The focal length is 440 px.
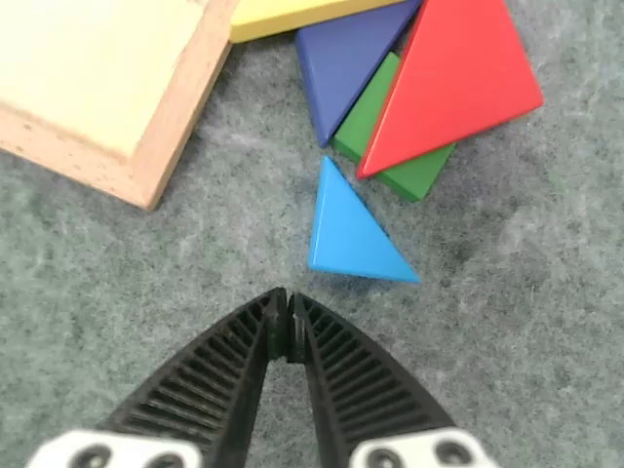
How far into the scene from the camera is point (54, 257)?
0.419 feet

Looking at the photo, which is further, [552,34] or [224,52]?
[552,34]

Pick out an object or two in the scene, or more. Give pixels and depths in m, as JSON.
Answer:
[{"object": "large red triangle", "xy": [448, 79], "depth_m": 0.140}, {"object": "small blue triangle", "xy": [351, 235], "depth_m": 0.135}]

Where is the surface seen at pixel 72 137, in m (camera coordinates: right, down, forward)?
(-0.067, -0.026, 0.127)

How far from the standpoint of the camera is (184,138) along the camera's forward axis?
0.436 ft

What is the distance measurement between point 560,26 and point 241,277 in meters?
0.152

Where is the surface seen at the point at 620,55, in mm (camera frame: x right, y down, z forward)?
(124, -69, 174)

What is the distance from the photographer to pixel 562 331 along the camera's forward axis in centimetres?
15.9

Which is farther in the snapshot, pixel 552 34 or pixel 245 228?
pixel 552 34

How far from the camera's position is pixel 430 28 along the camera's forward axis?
141 millimetres

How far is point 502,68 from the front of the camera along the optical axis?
5.68 inches

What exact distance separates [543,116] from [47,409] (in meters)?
0.189

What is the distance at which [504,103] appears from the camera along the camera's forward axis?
14.3 cm

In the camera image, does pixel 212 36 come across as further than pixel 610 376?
No

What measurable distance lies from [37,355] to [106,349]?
0.72 inches

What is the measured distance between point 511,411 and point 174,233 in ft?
0.417

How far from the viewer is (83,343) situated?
0.128 metres

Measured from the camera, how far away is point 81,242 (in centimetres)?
12.9
